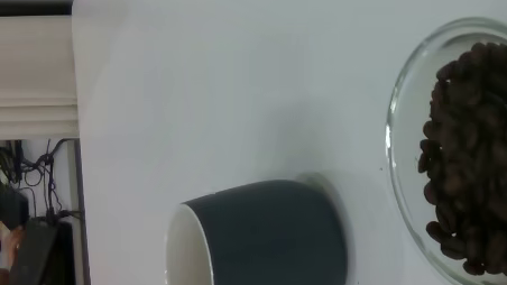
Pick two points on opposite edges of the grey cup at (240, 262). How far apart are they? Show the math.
Actual size: about 11.5 cm
Endpoints: (166, 276), (346, 243)
Apparent size = sqrt((346 - 166)^2 + (276 - 243)^2) = 183 px
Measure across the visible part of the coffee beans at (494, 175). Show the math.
Actual size: about 7.3 cm
Endpoints: (483, 44), (504, 275)
Apparent size = sqrt((504 - 483)^2 + (275 - 44)^2) = 232 px
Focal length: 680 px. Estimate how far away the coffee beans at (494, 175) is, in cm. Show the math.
Distance = focal length * actual size / apparent size = 680 * 7.3 / 232 = 21.4 cm
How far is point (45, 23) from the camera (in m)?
0.964
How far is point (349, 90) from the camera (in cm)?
41.0
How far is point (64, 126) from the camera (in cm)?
98.7
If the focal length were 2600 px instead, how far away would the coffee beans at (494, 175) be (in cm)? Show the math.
Distance = focal length * actual size / apparent size = 2600 * 7.3 / 232 = 81.8 cm
